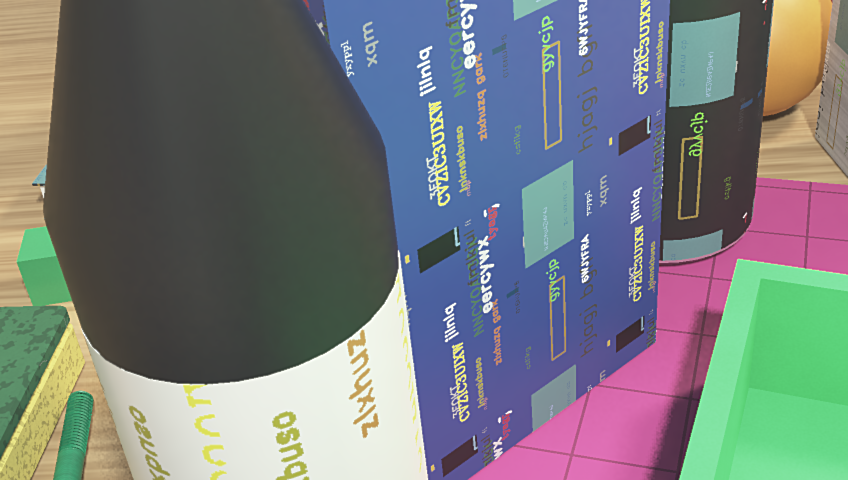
Q: Give the depth of pixel (419, 36) relative to the camera.
A: 24 centimeters
Q: Tell me the distance between pixel (799, 278) and the bolt at (74, 437).
A: 21 centimeters
Q: Is pixel (222, 14) at a shallower depth than the bolt at (74, 437)?
A: yes
Q: what depth is pixel (799, 278) at
A: 31 centimeters
